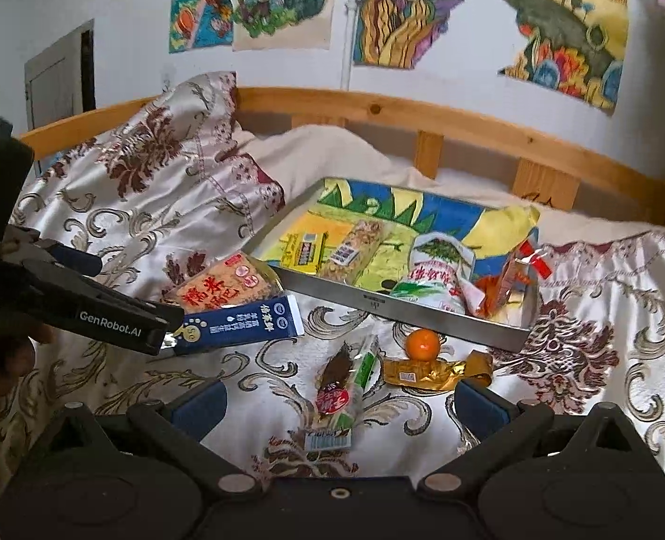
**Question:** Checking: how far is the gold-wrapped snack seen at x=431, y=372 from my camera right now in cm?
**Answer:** 28.8 centimetres.

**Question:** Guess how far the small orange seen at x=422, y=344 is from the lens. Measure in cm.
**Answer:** 31.7 centimetres.

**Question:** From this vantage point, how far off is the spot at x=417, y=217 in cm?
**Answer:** 53.3 centimetres.

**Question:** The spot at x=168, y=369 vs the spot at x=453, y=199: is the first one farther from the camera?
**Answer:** No.

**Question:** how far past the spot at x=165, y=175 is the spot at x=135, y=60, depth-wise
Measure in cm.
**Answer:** 31.5 centimetres.

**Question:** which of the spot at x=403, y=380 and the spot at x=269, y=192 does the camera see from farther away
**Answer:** The spot at x=269, y=192.

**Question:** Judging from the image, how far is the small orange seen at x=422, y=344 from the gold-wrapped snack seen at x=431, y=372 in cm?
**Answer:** 3.5 centimetres.

